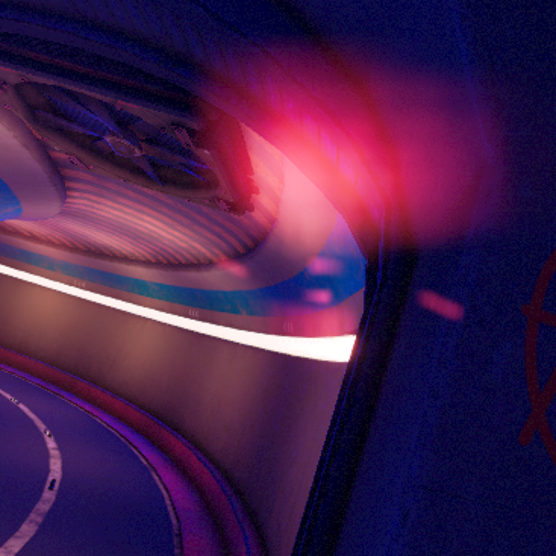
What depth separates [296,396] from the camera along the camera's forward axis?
18.5 metres

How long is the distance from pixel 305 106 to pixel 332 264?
7450mm

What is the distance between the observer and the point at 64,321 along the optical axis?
149 ft

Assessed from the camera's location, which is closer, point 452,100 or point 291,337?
point 452,100

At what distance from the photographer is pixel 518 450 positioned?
94.0 inches

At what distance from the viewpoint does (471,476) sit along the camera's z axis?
2.39 meters

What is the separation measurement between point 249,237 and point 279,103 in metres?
12.6

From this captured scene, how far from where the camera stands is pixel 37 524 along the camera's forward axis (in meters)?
16.3

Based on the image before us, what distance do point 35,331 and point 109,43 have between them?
4334 centimetres

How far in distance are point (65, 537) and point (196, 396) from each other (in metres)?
15.1

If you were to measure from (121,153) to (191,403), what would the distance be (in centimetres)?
2172

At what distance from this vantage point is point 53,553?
581 inches

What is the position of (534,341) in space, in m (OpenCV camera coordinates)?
(1.39, 0.35, 2.50)

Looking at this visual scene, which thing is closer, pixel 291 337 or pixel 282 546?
pixel 282 546

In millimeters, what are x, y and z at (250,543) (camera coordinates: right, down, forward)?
(-812, 8691, 15912)

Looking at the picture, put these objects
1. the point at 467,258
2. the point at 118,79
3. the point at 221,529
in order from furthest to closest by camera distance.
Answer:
the point at 221,529 → the point at 118,79 → the point at 467,258

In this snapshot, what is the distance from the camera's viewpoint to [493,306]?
2558 mm

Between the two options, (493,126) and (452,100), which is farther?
(452,100)

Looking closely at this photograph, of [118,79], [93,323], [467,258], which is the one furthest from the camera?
[93,323]

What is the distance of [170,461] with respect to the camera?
28.8 meters

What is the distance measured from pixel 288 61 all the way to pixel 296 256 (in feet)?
33.3

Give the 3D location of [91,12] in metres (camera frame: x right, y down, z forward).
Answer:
(-3.05, -4.42, 8.47)

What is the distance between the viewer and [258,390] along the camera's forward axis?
23.7 metres
